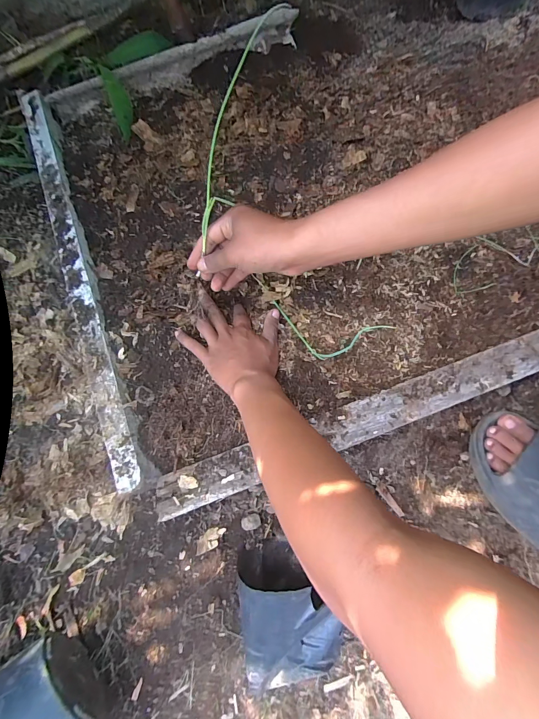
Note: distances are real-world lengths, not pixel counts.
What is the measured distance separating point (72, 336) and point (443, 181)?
0.515m

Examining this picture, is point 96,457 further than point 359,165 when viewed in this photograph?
No

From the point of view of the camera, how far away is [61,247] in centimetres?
52.4

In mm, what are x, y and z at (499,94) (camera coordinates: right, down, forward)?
(411, -474, 596)

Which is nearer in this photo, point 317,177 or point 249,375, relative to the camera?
point 249,375

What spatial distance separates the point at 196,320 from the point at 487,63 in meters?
0.761

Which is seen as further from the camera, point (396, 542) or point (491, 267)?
point (491, 267)

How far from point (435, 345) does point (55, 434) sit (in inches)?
22.17

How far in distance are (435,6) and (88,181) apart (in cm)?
82.7

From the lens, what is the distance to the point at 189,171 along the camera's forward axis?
58.4cm

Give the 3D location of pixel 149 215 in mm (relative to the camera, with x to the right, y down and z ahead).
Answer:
(-199, -237, 551)

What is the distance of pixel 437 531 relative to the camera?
431 mm

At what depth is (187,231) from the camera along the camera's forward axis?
1.779 feet

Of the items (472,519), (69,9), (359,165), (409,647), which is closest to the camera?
(409,647)

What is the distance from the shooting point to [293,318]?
488 mm

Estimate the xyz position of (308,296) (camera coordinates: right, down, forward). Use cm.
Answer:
(5.8, -9.3, 49.4)

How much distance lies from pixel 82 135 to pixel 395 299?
66.5 cm

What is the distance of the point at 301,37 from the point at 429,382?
2.451ft

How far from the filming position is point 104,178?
589mm

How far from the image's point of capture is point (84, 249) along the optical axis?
1.730 feet

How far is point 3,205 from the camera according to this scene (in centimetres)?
62.7

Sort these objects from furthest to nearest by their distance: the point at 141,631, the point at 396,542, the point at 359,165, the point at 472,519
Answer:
the point at 359,165 → the point at 472,519 → the point at 141,631 → the point at 396,542

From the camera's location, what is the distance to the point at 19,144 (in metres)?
0.650
